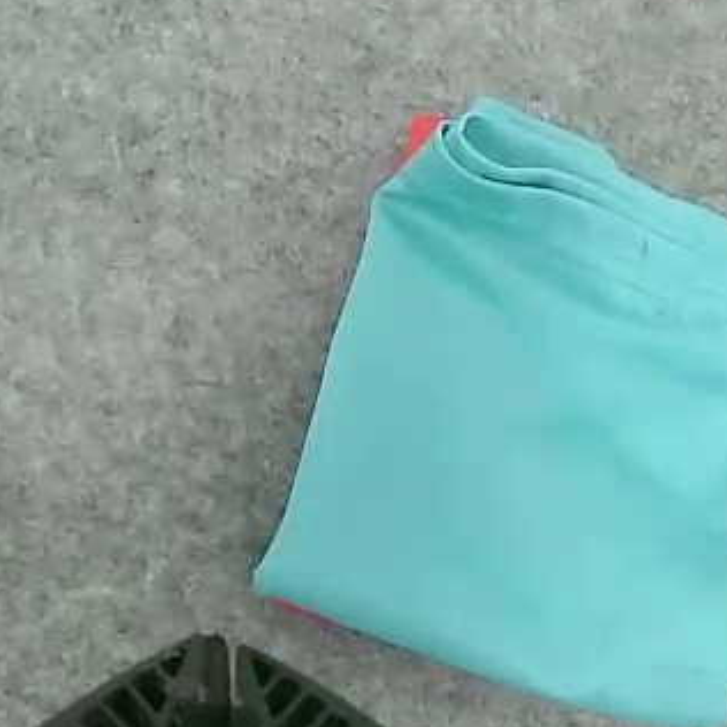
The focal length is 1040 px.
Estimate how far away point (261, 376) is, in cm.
32.4
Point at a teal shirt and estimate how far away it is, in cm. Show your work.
Pixel: (562, 371)
Opposite edges: (485, 674), (640, 183)
Size in the image = √((640 - 485)² + (674 - 183)²) = 515 px
True size ≈ 15.4 cm
Depth = focal length · true size / size in the image = 1040 · 15.4 / 515 = 31.1 cm
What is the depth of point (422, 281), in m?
0.305
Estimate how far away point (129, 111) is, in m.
0.327
